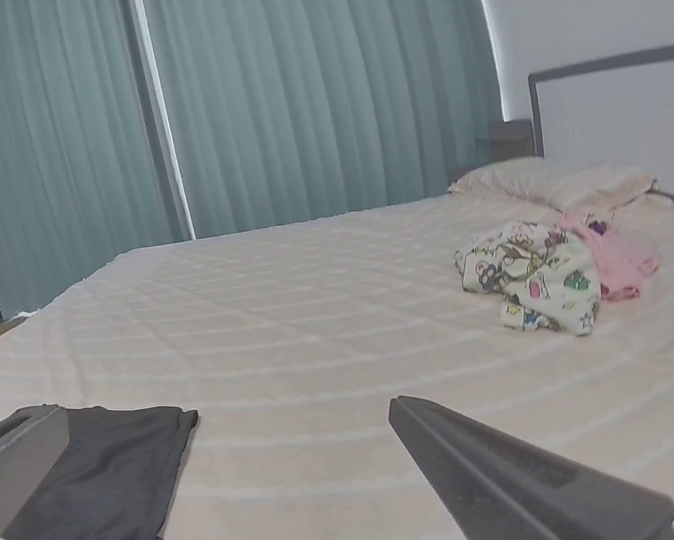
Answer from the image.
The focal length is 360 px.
Next, the distance between the spot at (423, 219) and the spot at (164, 89).
a: 1.39 m b: 2.09 m
a
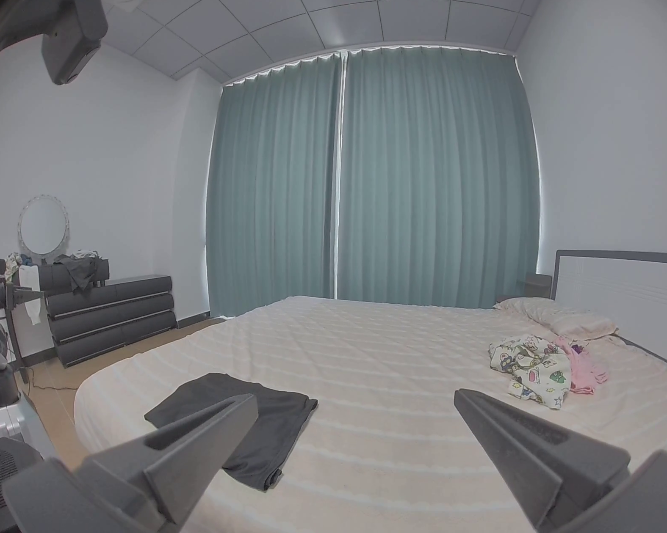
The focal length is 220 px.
Next, the distance between the spot at (374, 336) and the spot at (516, 333).
a: 0.48 m b: 0.68 m
b
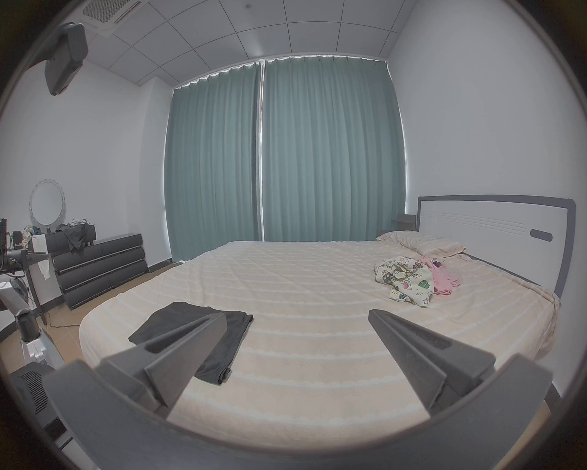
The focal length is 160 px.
Next, the distance between the spot at (355, 288) and the spot at (154, 252).
a: 1.69 m b: 2.53 m
b
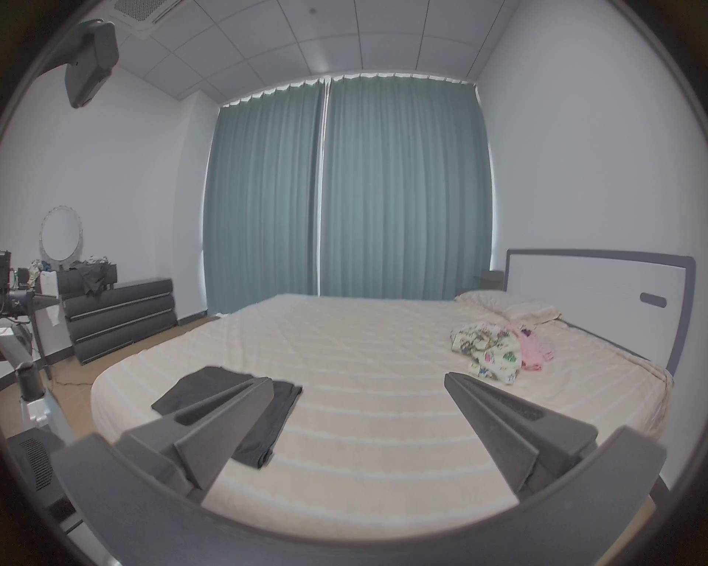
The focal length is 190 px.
Next, the distance between the spot at (450, 152) and the spot at (498, 291).
a: 1.44 m b: 0.73 m
a
